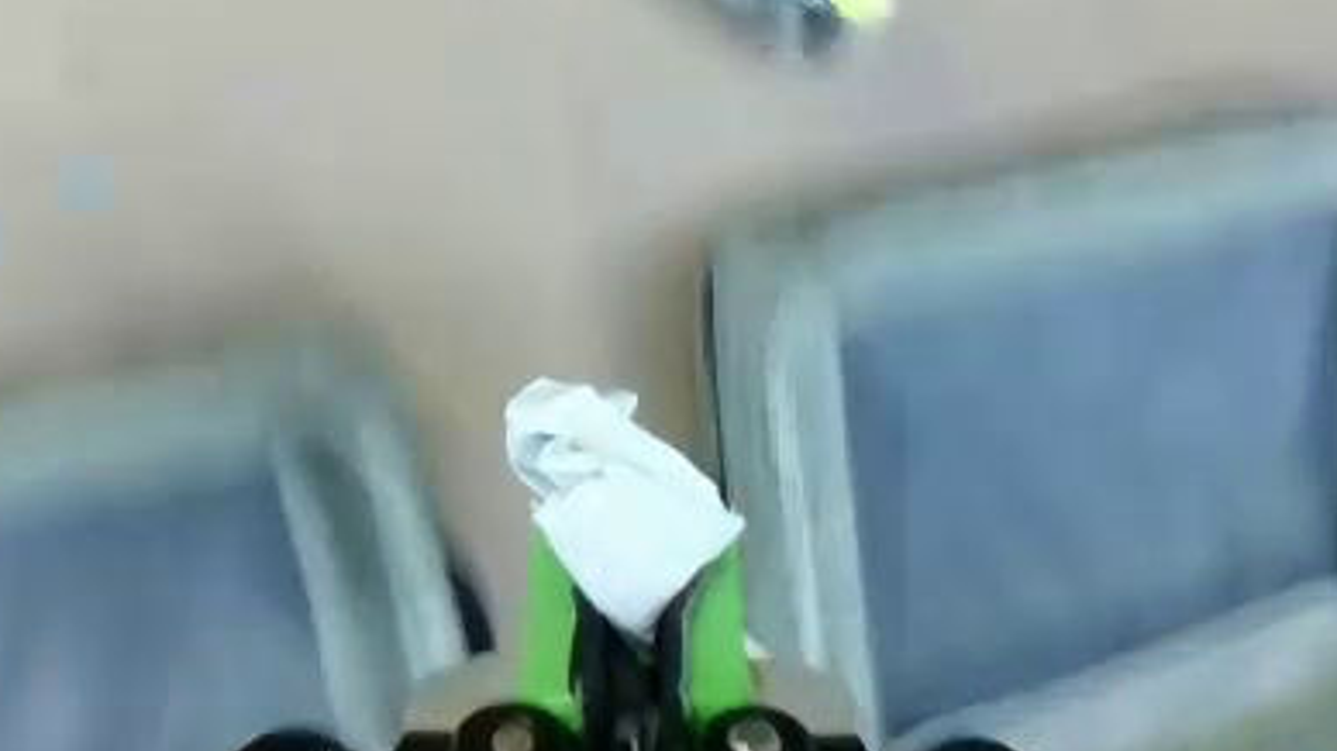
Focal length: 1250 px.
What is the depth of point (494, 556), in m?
0.362
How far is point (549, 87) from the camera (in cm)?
34.5
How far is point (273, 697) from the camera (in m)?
0.351
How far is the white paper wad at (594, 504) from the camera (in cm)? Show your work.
Actual span ≈ 1.7 cm
Opposite edges: (550, 545), (661, 442)
Apparent span = √((661 − 550)² + (545 − 442)²) = 151 px
Distance from the camera = focal length × actual span / apparent span = 1250 × 1.7 / 151 = 14.1 cm
